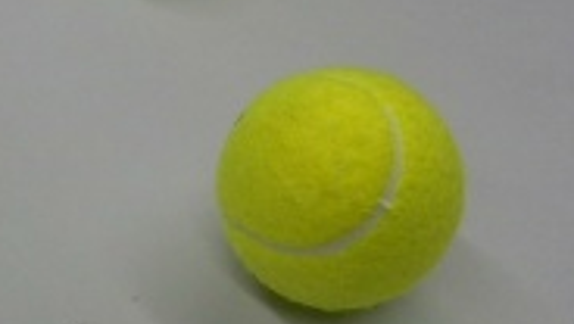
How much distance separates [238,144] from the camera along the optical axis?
176 mm

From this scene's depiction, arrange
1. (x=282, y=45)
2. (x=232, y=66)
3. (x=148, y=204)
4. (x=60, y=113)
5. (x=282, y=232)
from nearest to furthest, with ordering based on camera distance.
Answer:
(x=282, y=232), (x=148, y=204), (x=60, y=113), (x=232, y=66), (x=282, y=45)

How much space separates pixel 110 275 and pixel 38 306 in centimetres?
2.3

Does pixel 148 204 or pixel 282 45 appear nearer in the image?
pixel 148 204

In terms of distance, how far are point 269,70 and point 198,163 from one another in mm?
73

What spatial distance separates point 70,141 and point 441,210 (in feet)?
0.447

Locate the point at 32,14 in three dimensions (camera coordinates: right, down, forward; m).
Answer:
(-0.118, -0.069, 0.304)

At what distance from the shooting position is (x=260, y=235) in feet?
0.557

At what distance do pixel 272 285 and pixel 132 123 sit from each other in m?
0.103

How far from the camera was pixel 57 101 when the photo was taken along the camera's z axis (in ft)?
0.842

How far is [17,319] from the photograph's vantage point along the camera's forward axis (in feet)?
0.586

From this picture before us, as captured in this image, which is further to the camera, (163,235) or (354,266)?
(163,235)

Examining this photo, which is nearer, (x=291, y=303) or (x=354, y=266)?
(x=354, y=266)

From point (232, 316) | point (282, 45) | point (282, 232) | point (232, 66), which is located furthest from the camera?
point (282, 45)

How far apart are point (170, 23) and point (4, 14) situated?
7.6cm

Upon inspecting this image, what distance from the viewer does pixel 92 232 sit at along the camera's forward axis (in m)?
0.208

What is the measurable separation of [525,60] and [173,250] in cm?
21.0

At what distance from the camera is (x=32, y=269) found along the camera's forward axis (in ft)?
0.632

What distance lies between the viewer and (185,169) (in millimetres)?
239

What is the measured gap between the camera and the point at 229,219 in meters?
0.180

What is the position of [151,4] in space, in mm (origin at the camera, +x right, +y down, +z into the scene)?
(-67, -77, 328)

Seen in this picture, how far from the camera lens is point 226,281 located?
203 mm

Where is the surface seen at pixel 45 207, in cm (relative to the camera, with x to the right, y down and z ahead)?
(-7.9, 1.5, 21.2)
